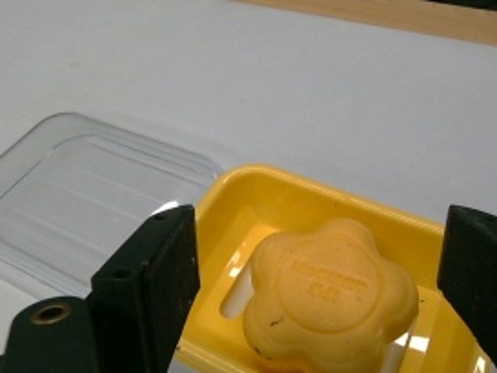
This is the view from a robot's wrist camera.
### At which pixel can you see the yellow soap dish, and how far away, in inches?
301,186, 7.1 inches

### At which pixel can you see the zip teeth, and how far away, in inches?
Not found.

